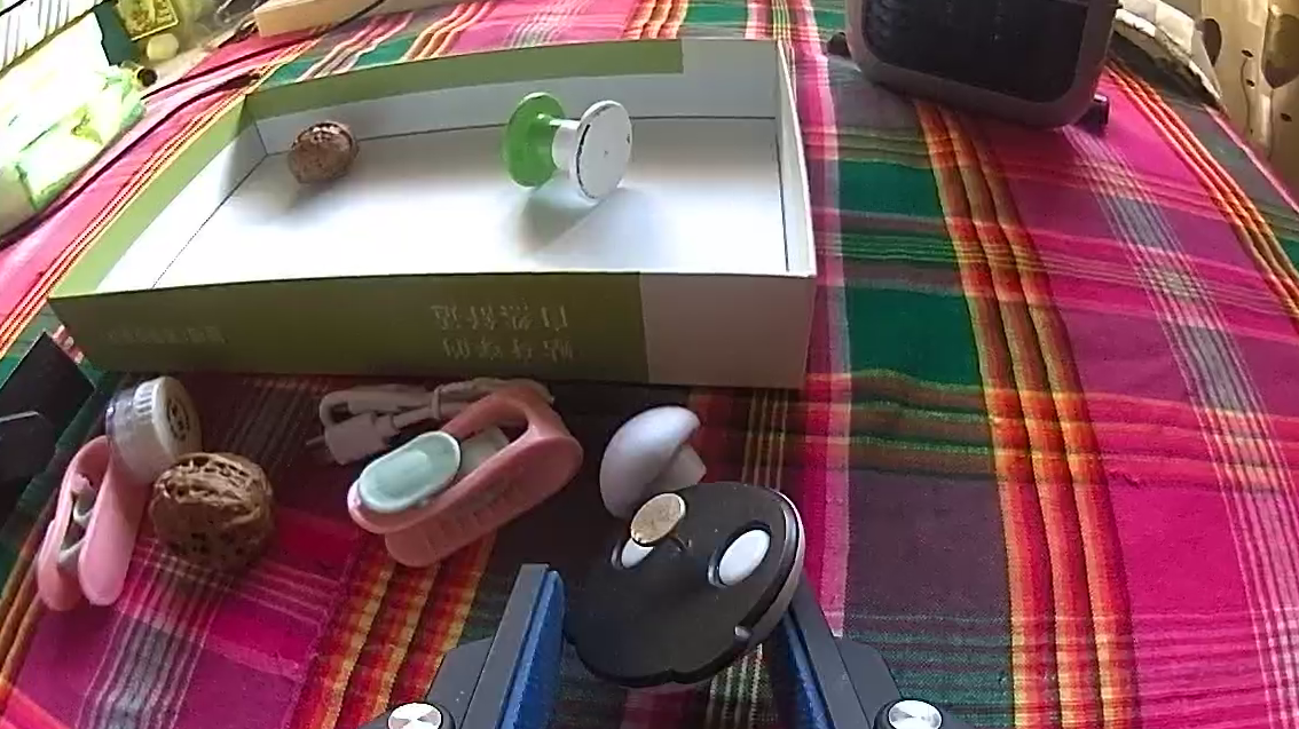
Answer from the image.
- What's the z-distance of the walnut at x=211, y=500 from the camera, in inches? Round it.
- approx. 5 inches
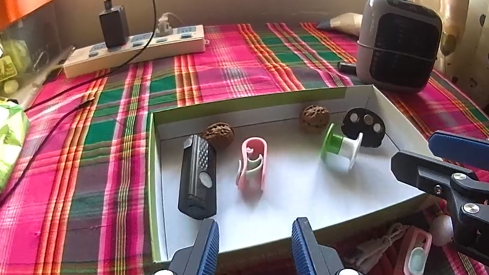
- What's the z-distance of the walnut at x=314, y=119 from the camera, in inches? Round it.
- approx. 10 inches
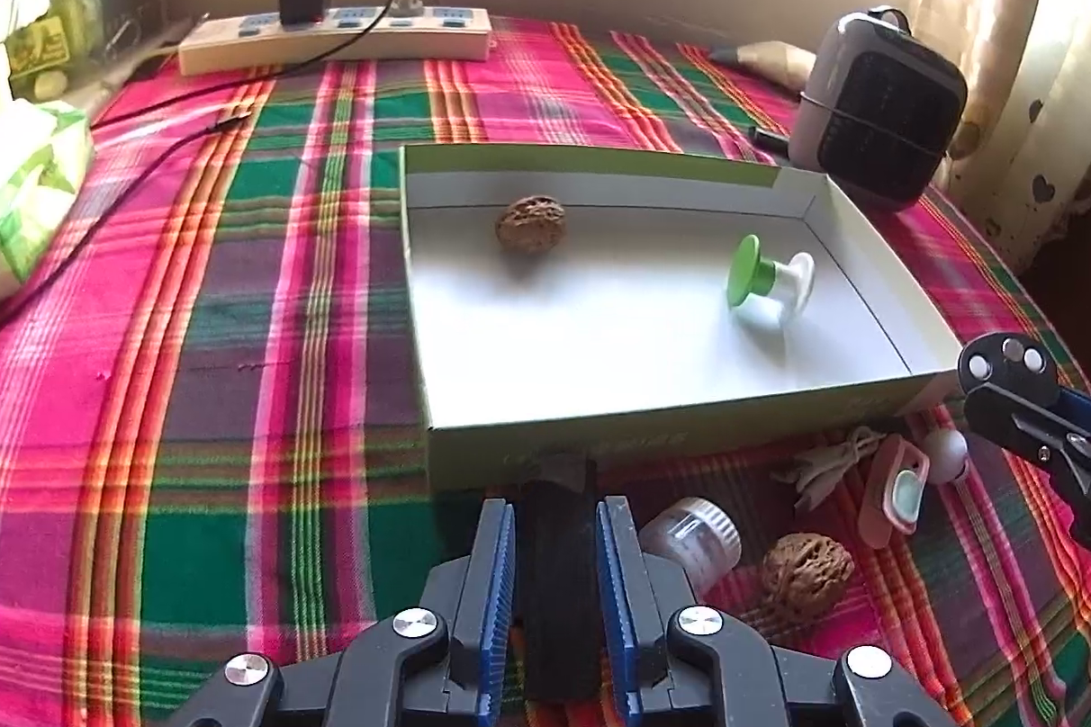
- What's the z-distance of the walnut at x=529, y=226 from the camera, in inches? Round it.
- approx. 9 inches
